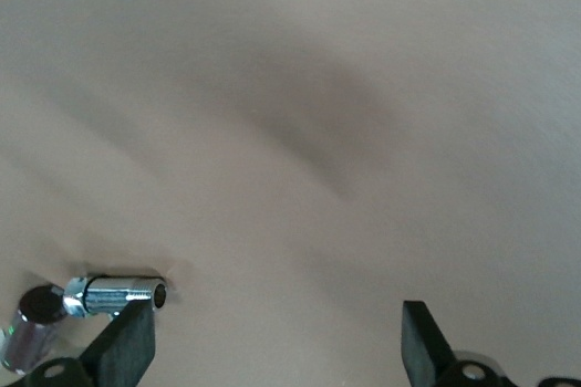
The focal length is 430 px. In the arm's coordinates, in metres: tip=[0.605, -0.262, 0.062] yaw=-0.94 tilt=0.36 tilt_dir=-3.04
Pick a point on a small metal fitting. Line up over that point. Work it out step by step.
Small metal fitting: at (93, 295)
Going straight down, the gripper lands at: (309, 229)
Gap right in the image ≈ -0.129 m
Gap up in the image ≈ -0.047 m
Image right, in the arm's axes = (cos(yaw), sin(yaw)) = (cos(-0.94), sin(-0.94)) = (0.590, -0.808)
Image up, in the arm's axes = (-sin(yaw), cos(yaw)) = (0.808, 0.590)
Move = gap right * image right + gap up * image up = -0.129 * (0.590, -0.808) + (-0.047) * (0.808, 0.590) = (-0.114, 0.077) m
Target = tip + move = (0.605, -0.262) + (-0.114, 0.077) = (0.491, -0.185) m
Distance to move = sqrt((-0.114)^2 + 0.077^2) = 0.138 m
Lined up already (within 0.02 m)? 0.138 >= 0.02, so no
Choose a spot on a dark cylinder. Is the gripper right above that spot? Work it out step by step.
Dark cylinder: at (31, 334)
Going straight down, the gripper lands at: (309, 229)
Gap right in the image ≈ -0.174 m
Gap up in the image ≈ -0.077 m
Image right, in the arm's axes = (cos(yaw), sin(yaw)) = (cos(-0.94), sin(-0.94)) = (0.590, -0.808)
Image up, in the arm's axes = (-sin(yaw), cos(yaw)) = (0.808, 0.590)
Move = gap right * image right + gap up * image up = -0.174 * (0.590, -0.808) + (-0.077) * (0.808, 0.590) = (-0.165, 0.095) m
Target = tip + move = (0.605, -0.262) + (-0.165, 0.095) = (0.440, -0.167) m
Distance to move = sqrt((-0.165)^2 + 0.095^2) = 0.190 m
Lined up (within 0.02 m)? 0.190 >= 0.02, so no
